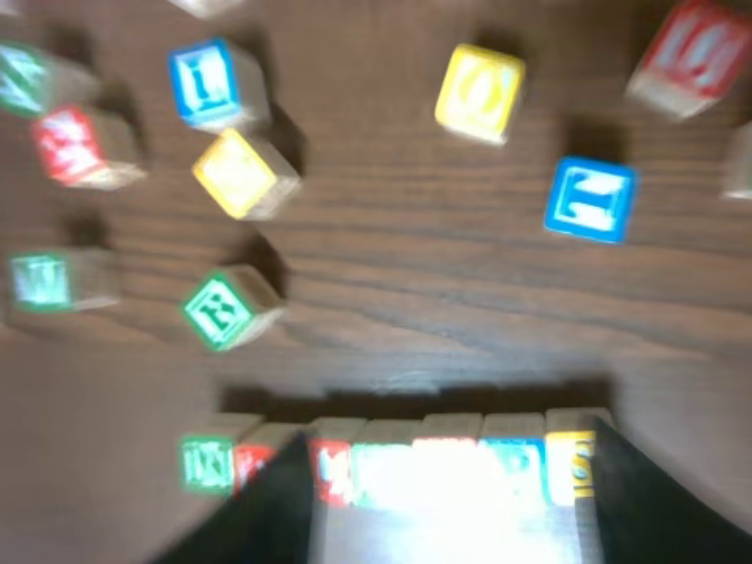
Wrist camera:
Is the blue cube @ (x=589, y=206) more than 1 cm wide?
yes
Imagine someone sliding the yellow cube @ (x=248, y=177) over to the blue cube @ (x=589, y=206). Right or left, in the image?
right
